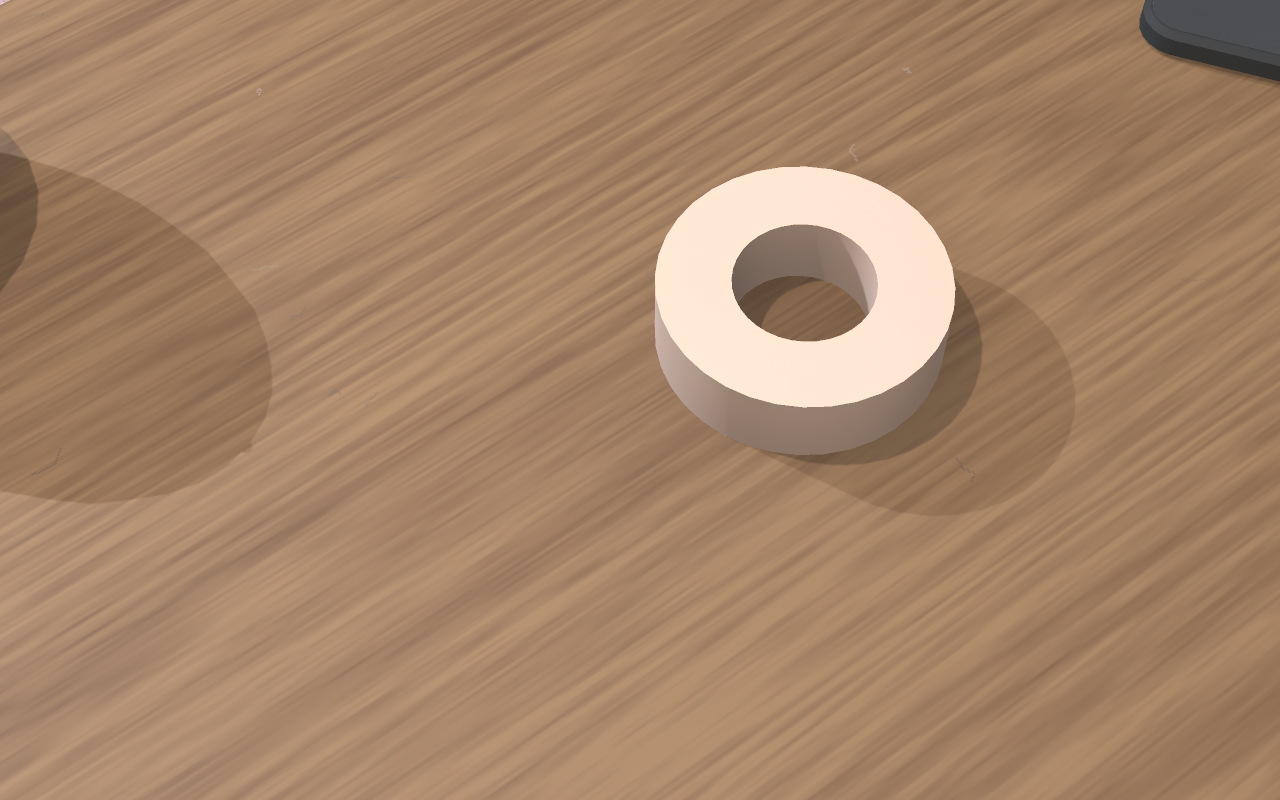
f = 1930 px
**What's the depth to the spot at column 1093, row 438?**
0.421 metres

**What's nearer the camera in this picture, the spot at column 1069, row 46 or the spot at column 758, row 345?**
the spot at column 758, row 345

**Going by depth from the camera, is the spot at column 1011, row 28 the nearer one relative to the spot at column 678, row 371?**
no

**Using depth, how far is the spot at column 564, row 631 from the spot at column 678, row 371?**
0.063 metres

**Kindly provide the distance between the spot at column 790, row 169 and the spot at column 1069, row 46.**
0.095 metres

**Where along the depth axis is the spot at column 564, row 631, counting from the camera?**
0.396 metres

